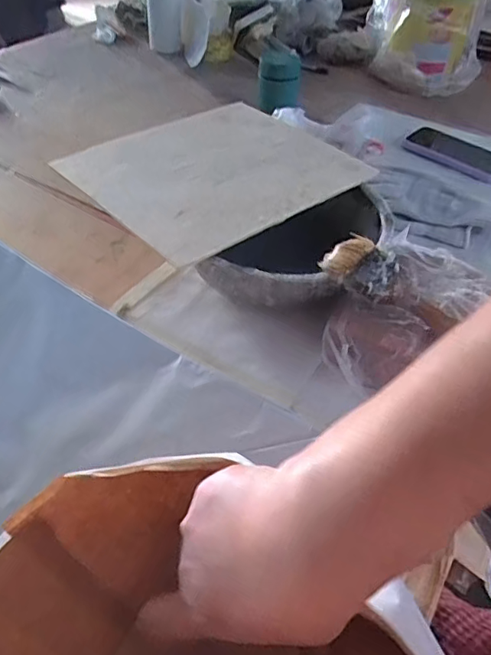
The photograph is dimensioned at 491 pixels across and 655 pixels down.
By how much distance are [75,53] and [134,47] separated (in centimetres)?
12.4

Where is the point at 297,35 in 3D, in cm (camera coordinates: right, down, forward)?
(11.5, -64.2, 113.4)

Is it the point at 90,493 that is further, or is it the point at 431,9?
the point at 431,9

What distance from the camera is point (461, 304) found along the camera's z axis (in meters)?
0.451

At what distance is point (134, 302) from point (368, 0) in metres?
1.157

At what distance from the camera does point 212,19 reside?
1013 millimetres

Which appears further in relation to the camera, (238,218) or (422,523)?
(238,218)

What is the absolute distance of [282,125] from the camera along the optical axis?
2.110 feet

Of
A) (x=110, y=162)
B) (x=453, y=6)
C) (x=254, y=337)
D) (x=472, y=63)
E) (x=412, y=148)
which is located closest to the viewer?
(x=254, y=337)

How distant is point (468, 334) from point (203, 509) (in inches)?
5.75

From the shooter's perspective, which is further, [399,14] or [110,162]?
[399,14]

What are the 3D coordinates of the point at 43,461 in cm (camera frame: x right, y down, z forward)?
(-12.7, 8.4, 32.5)

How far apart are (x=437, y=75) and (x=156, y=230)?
0.772 meters

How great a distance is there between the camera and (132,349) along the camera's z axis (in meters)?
0.394

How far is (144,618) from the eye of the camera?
257 millimetres

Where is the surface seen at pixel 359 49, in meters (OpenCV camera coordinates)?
(0.237, -0.576, 1.067)

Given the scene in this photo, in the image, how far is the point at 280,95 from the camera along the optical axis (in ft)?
2.685

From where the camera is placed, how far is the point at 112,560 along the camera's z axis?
28.3 centimetres

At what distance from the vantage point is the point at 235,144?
0.604 m

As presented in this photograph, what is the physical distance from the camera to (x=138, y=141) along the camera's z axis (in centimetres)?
60.1

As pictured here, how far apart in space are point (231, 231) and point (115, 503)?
0.275 m

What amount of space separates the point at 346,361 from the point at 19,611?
0.302 meters

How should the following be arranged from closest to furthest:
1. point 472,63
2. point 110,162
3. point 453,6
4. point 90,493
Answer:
1. point 90,493
2. point 110,162
3. point 453,6
4. point 472,63
